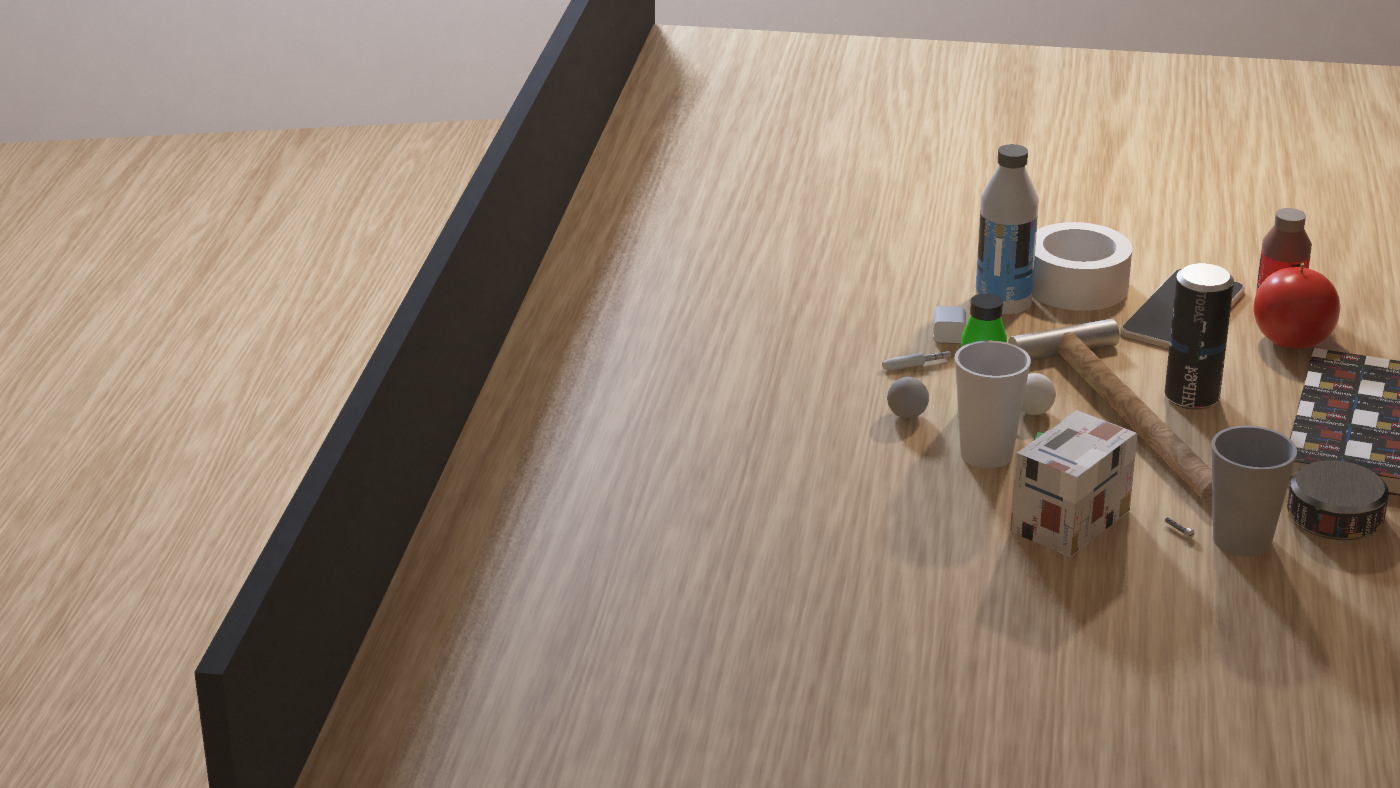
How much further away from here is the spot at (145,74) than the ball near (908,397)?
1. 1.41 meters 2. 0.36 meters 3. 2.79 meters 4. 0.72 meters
3
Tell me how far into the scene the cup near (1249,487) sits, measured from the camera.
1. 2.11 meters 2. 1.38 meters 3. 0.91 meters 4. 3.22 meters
1
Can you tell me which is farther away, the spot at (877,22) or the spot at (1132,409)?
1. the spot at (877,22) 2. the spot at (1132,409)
1
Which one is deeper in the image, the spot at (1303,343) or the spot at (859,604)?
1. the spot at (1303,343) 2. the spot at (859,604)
1
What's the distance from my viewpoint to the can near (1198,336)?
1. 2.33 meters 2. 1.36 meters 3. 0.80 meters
1
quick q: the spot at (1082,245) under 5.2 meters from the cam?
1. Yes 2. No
1
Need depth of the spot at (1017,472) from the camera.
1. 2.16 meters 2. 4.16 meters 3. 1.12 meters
1
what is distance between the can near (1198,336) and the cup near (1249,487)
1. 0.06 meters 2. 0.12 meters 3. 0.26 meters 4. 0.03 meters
3
